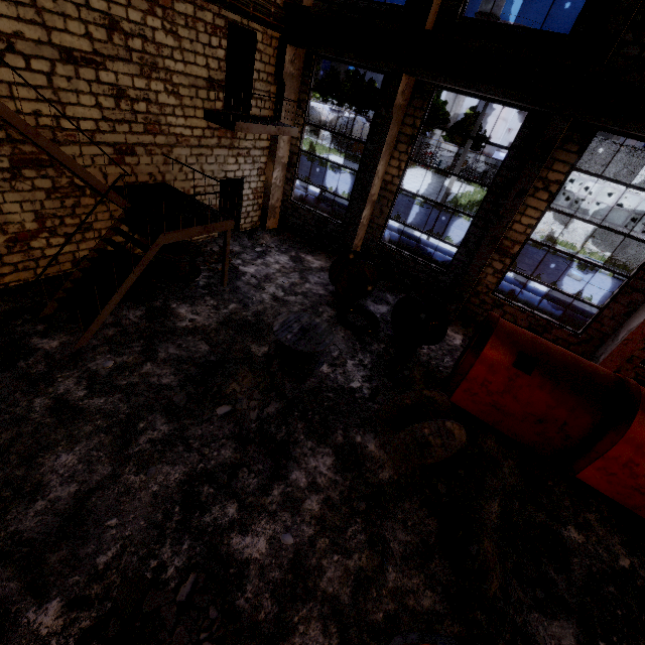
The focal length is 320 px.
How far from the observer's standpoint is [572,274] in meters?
21.0

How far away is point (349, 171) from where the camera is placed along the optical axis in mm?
31484

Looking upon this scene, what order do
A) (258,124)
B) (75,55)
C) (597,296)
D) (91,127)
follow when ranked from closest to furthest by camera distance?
(75,55)
(91,127)
(258,124)
(597,296)

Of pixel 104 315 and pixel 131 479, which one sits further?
pixel 104 315

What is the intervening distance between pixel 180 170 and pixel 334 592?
11.3m

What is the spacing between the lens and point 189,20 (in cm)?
835

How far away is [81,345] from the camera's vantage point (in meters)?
7.04

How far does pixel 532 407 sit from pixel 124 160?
11.9 metres

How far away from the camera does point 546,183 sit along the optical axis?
9164mm

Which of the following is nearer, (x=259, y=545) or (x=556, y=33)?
(x=259, y=545)

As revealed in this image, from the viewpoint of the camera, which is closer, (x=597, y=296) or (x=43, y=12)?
(x=43, y=12)

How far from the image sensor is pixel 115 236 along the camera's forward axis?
9531 mm

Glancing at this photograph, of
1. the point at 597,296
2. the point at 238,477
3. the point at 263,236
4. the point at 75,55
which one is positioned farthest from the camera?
the point at 597,296

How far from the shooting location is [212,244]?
12.2 meters

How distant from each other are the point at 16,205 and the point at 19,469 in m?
5.95

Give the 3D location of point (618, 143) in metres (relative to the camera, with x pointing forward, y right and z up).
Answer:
(24.36, 22.34, 13.51)

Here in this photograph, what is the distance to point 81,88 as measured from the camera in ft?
23.8

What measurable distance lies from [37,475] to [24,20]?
8.25 meters

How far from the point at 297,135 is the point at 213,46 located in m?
4.21

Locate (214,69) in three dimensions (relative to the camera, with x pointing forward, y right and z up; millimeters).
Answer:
(9477, -3184, 7448)

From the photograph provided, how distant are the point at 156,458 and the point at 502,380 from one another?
285 inches

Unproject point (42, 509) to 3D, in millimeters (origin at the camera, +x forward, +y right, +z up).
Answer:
(4621, -4007, -2679)

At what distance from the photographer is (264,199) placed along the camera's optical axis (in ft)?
45.5
